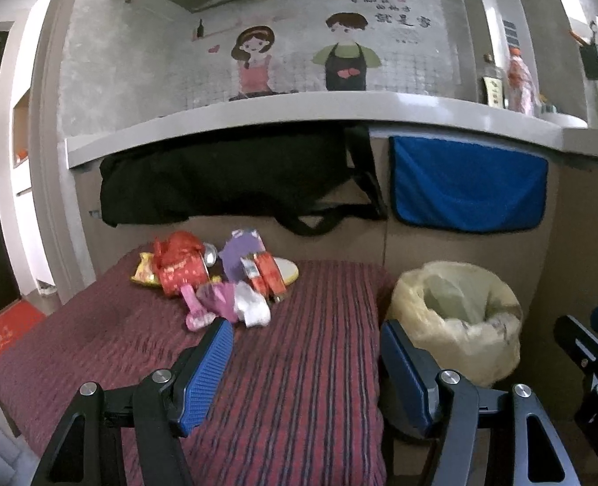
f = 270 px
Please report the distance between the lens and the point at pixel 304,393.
about 24.8 cm
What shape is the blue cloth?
Roughly rectangular
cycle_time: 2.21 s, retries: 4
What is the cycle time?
2.21 s
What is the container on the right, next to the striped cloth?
A trash bin with a bag liner
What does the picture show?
Two gripper jaws face a dark red striped cloth with a pile of colourful small items on it, beside a lined trash bin and below a white ledge.
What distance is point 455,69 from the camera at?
about 77.2 cm
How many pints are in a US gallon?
There are 8 pints in a US gallon.
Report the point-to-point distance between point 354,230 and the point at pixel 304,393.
about 34.2 cm
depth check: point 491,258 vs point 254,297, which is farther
point 491,258
